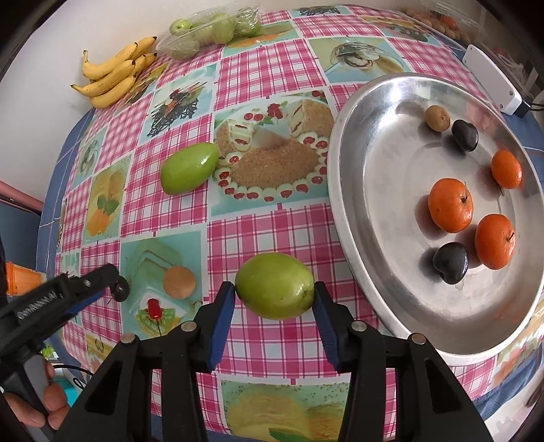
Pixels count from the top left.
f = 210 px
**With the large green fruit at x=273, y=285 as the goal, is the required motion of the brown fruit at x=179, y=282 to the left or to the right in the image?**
right

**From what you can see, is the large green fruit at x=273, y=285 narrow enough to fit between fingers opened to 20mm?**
no

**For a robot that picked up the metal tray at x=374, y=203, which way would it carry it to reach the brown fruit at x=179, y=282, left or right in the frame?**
left

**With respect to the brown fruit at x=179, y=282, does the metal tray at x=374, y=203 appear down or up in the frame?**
up

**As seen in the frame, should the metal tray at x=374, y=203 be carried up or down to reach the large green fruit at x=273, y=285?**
down

